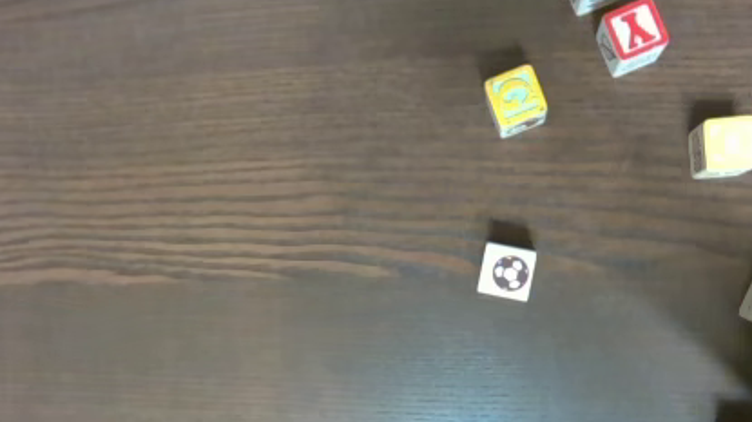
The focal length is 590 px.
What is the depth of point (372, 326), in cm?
39.3
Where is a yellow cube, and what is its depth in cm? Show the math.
Position in the image: (517, 102)
Edge pixels: (504, 72), (527, 130)
Apparent size = √((527 - 504)² + (130 - 72)²) = 62 px
True size ≈ 3.7 cm
Depth = focal length × true size / apparent size = 590 × 3.7 / 62 = 35.2 cm
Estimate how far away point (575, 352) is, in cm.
37.8
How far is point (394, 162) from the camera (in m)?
0.391
